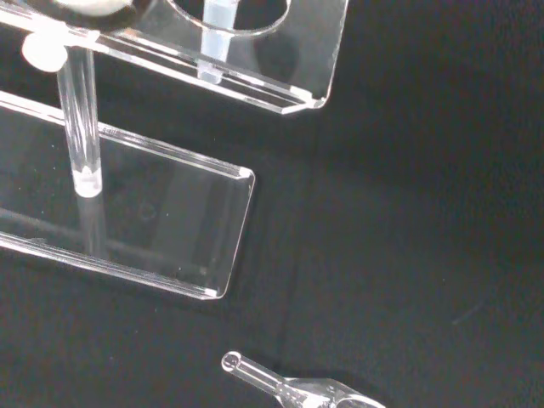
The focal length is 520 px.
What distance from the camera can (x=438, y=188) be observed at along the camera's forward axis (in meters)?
0.406

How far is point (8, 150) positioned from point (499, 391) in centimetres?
34.9

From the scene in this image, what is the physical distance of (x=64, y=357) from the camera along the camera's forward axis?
0.284m

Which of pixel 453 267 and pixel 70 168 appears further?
pixel 453 267

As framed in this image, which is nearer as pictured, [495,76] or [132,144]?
[132,144]

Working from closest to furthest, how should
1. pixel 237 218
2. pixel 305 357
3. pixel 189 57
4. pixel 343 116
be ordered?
pixel 189 57
pixel 305 357
pixel 237 218
pixel 343 116

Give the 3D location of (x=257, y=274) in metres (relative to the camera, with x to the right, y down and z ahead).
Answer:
(-0.011, 0.045, 0.334)

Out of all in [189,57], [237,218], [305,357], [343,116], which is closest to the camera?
[189,57]

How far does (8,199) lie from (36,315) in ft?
0.242

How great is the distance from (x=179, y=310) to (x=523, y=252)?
26.2cm

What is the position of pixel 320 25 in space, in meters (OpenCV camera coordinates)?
(0.016, -0.062, 0.180)

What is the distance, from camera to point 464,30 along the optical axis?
503 millimetres

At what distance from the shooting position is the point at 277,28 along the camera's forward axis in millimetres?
175

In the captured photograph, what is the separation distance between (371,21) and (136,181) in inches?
10.60

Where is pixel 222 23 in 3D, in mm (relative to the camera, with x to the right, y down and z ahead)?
(-17, -59, 169)

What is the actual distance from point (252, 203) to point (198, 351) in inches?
4.15

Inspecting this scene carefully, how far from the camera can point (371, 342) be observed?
0.333 m

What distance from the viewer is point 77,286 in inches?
11.88

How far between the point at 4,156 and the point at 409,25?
0.360m

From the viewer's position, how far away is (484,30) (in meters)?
0.512

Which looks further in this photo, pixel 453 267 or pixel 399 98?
pixel 399 98

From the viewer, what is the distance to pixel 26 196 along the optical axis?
0.316 m

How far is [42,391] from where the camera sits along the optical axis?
274 millimetres
